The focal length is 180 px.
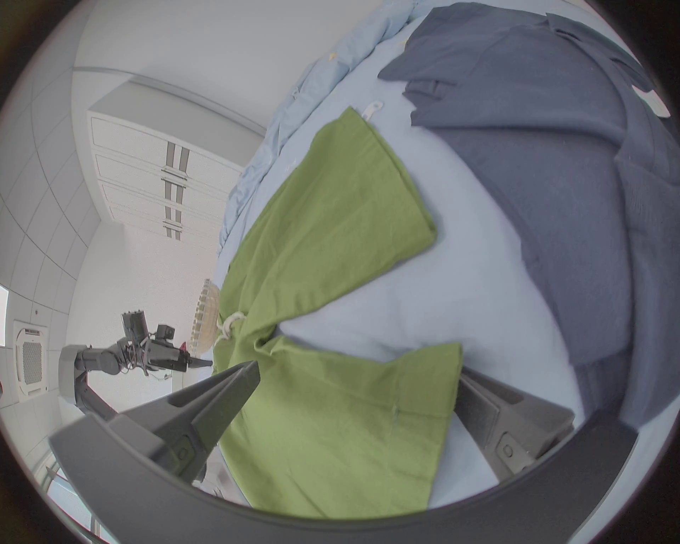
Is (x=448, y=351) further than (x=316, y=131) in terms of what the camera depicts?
No

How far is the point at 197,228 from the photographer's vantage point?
170.4 cm

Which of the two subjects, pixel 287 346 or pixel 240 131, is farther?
pixel 240 131

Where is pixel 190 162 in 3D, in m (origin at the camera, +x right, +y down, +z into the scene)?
(-1.093, -0.806, 0.987)

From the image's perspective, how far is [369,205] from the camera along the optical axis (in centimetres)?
13.2

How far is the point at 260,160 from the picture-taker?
0.587 metres

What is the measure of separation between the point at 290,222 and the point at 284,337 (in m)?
0.150

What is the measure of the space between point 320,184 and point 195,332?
1.652 ft

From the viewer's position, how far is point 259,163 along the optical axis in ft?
1.955

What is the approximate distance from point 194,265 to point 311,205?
2704 millimetres

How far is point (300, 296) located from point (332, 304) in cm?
3.5

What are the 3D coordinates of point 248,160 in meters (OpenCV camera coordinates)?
(-0.684, -0.846, 1.164)

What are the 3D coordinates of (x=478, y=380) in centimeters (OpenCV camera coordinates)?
(5.5, 4.2, 5.4)

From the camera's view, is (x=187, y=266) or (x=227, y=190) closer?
(x=227, y=190)

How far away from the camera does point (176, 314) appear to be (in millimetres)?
2043

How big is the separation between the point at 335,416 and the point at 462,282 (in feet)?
0.301

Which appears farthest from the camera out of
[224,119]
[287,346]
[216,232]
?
[216,232]

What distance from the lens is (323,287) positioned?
143 millimetres

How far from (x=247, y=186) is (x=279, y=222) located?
64.2cm

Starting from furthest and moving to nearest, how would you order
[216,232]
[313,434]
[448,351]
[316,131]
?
1. [216,232]
2. [316,131]
3. [313,434]
4. [448,351]

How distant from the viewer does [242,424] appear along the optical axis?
187mm

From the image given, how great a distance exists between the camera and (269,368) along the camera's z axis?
145 mm

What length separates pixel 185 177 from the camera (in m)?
1.086
